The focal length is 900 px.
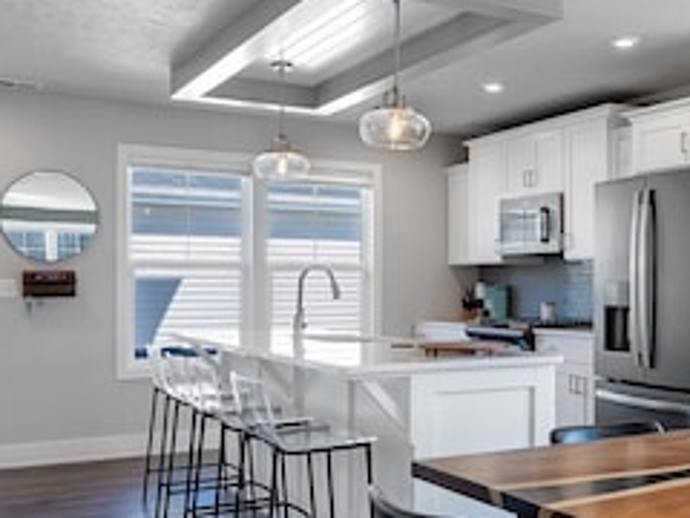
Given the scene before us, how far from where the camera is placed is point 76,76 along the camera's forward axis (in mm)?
5960

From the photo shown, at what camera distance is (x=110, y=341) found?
6.63 metres

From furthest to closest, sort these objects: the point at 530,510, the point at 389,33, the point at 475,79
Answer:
1. the point at 475,79
2. the point at 389,33
3. the point at 530,510

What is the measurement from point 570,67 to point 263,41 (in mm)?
2014

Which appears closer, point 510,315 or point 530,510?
point 530,510

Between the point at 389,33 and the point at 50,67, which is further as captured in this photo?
the point at 50,67

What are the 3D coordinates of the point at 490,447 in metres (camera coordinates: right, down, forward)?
(0.60, 0.77, 3.61)

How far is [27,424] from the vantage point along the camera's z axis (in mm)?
6430

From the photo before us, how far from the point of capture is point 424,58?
15.2 feet

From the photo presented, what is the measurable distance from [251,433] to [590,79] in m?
3.26

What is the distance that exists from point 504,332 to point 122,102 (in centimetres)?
316

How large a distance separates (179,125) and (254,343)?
107 inches

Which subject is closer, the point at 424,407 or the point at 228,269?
the point at 424,407

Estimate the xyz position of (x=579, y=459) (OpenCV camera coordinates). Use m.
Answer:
(0.60, 0.51, 2.23)

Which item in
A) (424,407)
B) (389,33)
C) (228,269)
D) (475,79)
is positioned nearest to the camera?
(424,407)

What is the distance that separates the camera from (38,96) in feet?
21.3

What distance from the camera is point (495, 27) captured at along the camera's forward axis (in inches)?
158

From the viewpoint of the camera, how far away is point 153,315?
6796 mm

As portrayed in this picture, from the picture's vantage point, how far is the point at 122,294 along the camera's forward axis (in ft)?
21.8

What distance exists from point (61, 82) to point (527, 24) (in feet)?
11.2

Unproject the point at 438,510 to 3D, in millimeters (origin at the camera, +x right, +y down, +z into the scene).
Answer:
(381, 1006, 3554)

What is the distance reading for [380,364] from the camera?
347cm

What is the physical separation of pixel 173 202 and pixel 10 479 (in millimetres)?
2180
